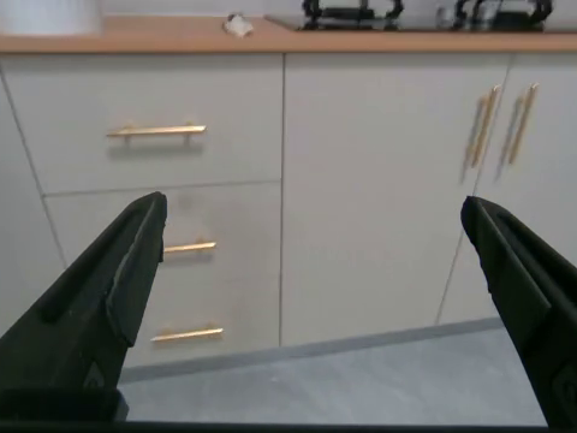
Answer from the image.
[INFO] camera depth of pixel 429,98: 73.0 centimetres
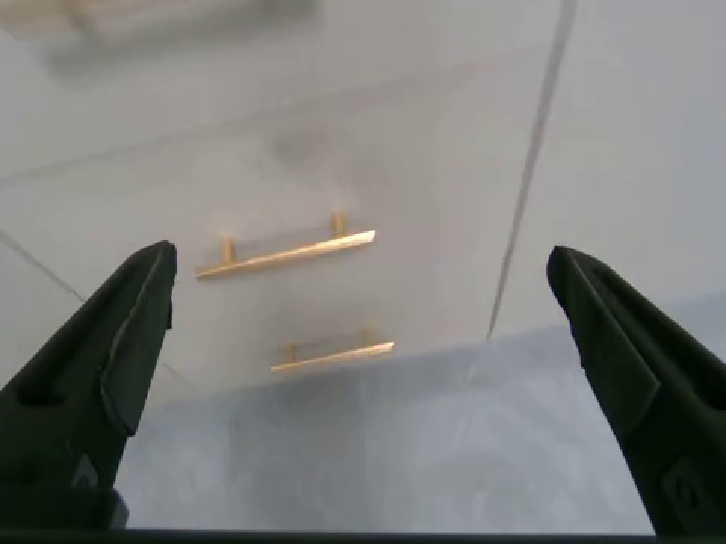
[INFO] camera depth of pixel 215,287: 46.9 centimetres
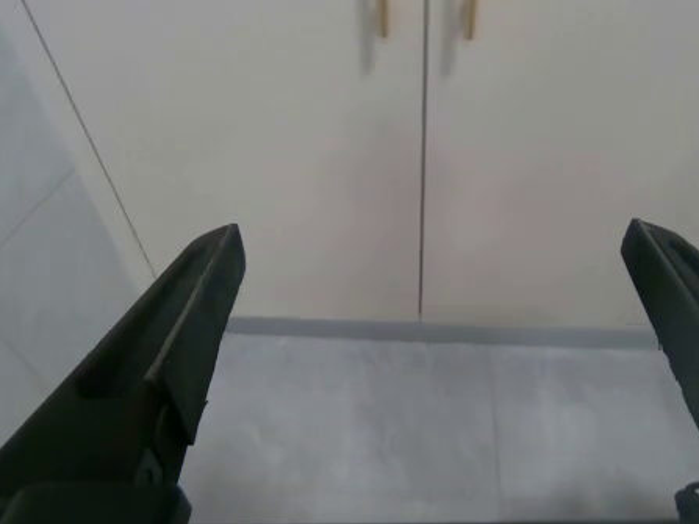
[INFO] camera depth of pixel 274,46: 53.4 centimetres
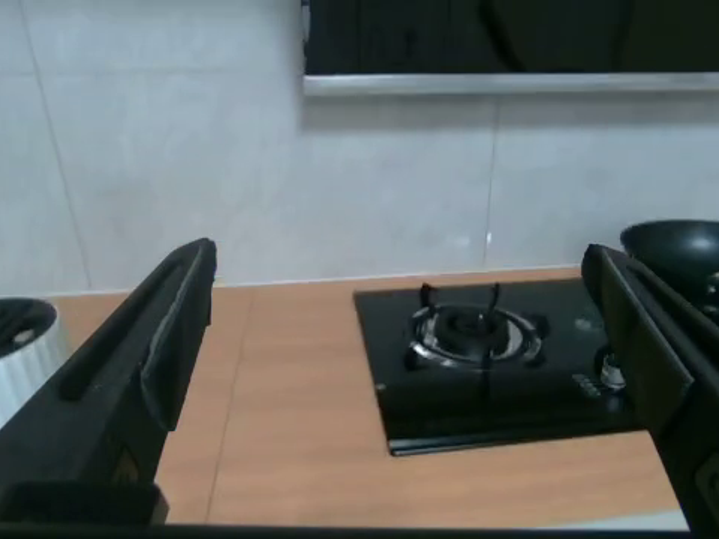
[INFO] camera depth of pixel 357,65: 78.8 centimetres
